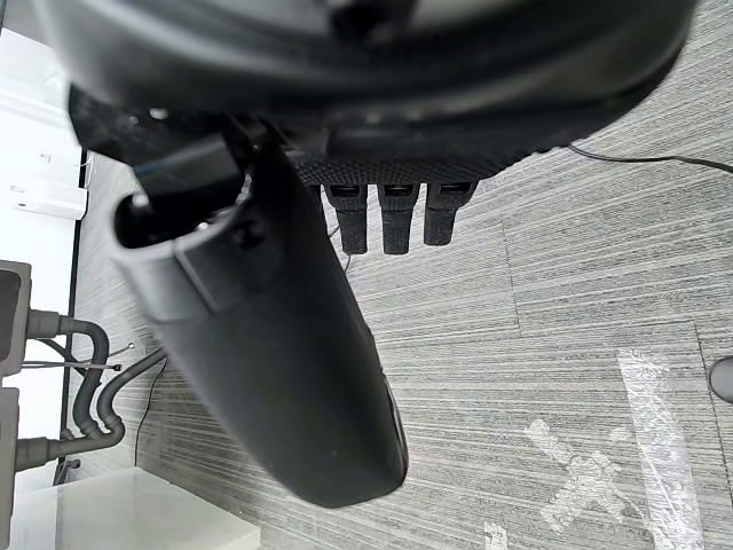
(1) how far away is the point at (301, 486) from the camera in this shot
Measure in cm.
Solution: It's about 7.1 centimetres away.
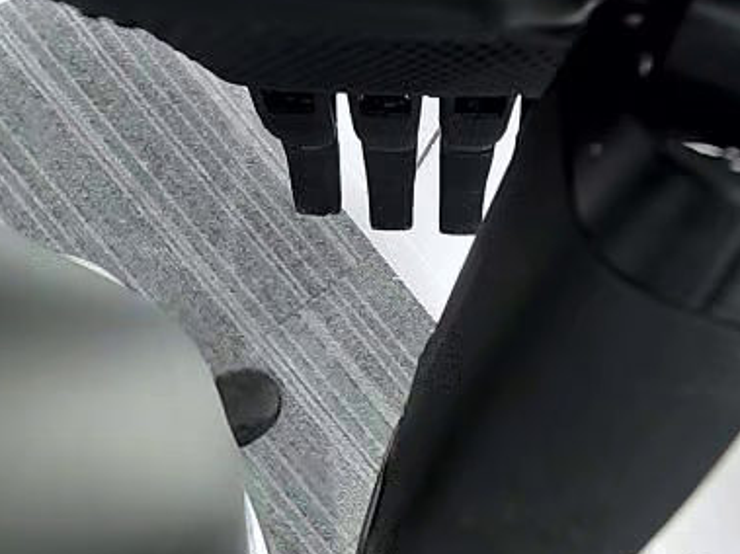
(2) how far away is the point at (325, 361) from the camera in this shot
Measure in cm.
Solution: It's about 61.3 centimetres away.
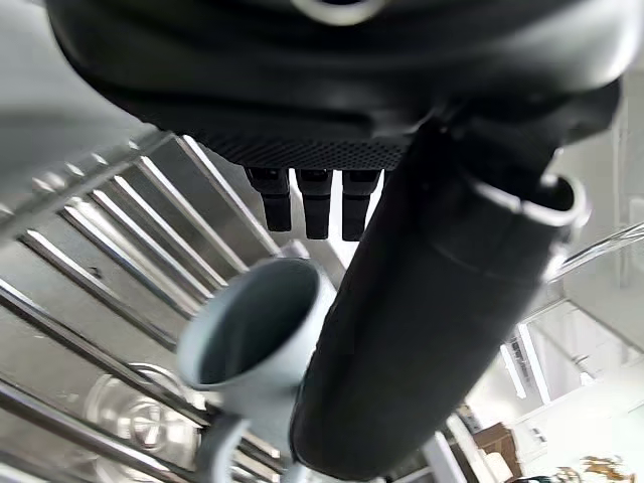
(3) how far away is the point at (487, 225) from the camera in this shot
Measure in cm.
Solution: It's about 4.6 centimetres away.
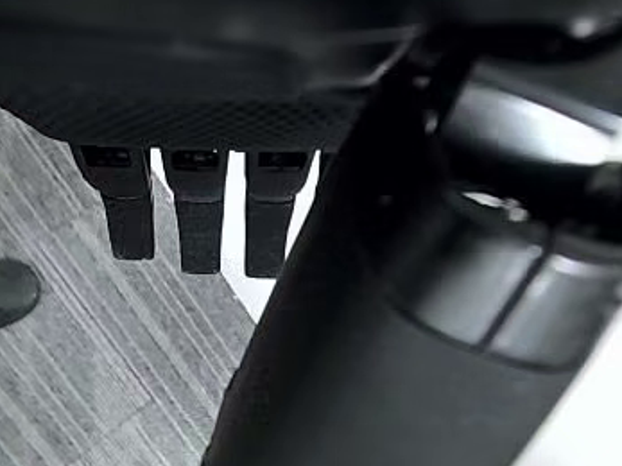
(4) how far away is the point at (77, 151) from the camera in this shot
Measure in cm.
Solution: It's about 10.9 centimetres away.
